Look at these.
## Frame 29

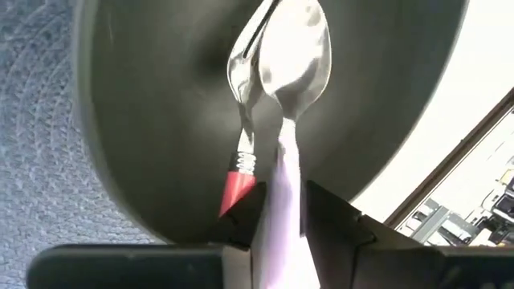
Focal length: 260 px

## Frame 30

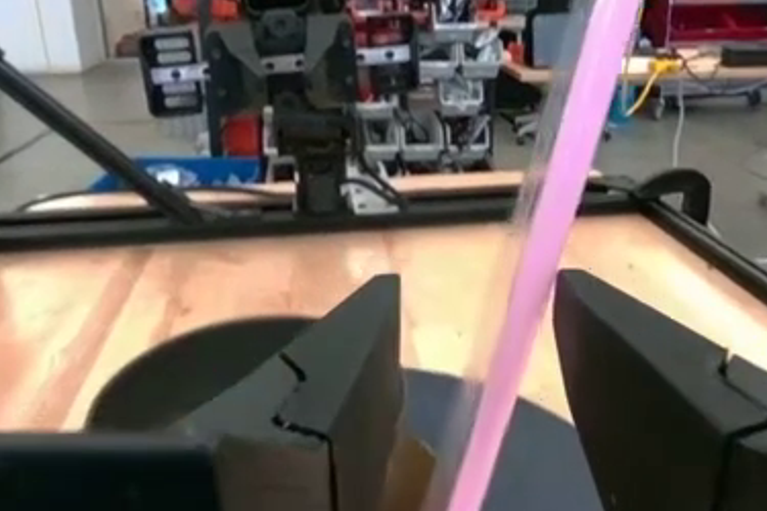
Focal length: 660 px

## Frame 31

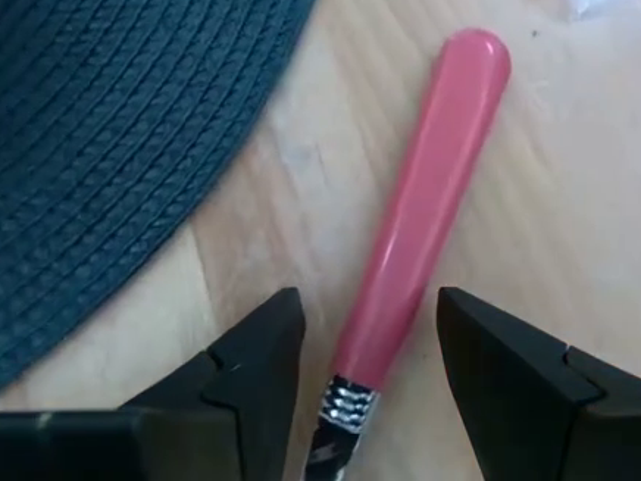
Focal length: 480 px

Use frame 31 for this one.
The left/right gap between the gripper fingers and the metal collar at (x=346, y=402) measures 0.5 cm to the left.
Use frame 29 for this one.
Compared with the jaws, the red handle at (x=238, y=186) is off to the left.
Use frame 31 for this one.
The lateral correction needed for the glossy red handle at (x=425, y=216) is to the right.
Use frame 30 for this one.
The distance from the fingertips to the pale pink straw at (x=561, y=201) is 2.4 cm.
